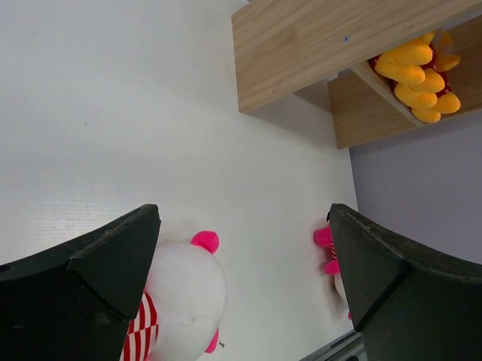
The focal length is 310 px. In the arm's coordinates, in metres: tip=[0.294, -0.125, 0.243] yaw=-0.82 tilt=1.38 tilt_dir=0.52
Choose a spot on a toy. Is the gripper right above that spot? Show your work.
Toy: pixel (175, 325)
Going straight down, the gripper lands at: (65, 254)
Gap right in the image ≈ 0.086 m
Gap up in the image ≈ -0.064 m
Image right, in the arm's axes = (cos(yaw), sin(yaw)) = (cos(-0.82), sin(-0.82)) = (0.682, -0.731)
Image up, in the arm's axes = (-sin(yaw), cos(yaw)) = (0.731, 0.682)
Move = gap right × image right + gap up × image up = 0.086 × (0.682, -0.731) + (-0.064) × (0.731, 0.682) = (0.012, -0.107) m
Goal = tip + move = (0.294, -0.125) + (0.012, -0.107) = (0.306, -0.232) m
Distance to move = √(0.012² + (-0.107)²) = 0.108 m
Lined up (within 0.02 m)? 0.108 ≥ 0.02, so no
